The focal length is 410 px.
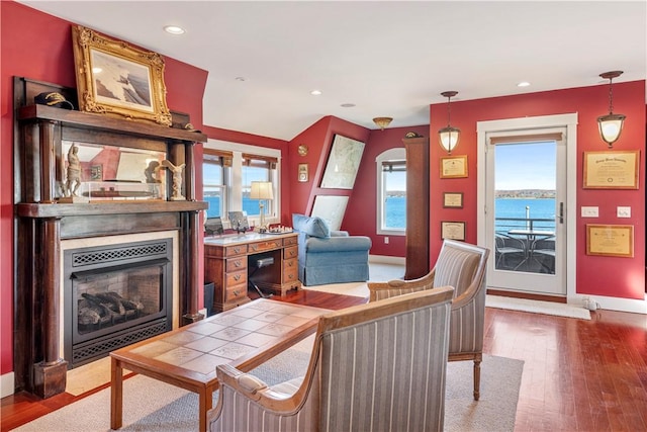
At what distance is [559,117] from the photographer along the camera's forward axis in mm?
4727

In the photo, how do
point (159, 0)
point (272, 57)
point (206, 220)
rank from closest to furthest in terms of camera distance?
point (159, 0) < point (272, 57) < point (206, 220)

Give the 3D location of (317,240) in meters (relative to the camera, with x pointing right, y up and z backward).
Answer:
(-0.08, -0.34, -5.65)

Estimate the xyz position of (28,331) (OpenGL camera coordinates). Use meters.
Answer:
(-1.91, -0.75, -2.63)

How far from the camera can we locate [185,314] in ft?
12.1

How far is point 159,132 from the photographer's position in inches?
130

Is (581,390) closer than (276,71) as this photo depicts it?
Yes

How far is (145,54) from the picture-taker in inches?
131

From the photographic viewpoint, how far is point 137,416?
7.58ft

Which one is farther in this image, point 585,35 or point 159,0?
point 585,35

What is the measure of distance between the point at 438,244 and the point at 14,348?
4603 mm

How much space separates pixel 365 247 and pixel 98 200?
370 centimetres

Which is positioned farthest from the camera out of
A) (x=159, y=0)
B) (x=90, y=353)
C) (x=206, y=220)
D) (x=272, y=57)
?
(x=206, y=220)

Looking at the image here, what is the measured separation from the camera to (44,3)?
2.58 meters

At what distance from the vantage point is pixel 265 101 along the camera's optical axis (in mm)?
5266

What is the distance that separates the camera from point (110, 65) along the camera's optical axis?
3061 mm

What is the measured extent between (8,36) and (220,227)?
3136 mm

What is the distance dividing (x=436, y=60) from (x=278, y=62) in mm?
1442

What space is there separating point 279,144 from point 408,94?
8.12 ft

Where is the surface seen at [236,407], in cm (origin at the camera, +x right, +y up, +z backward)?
(-32, -71, -150)

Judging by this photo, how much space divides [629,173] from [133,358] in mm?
5044

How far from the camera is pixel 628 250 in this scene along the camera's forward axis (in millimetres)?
4469

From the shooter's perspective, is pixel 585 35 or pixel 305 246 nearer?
pixel 585 35
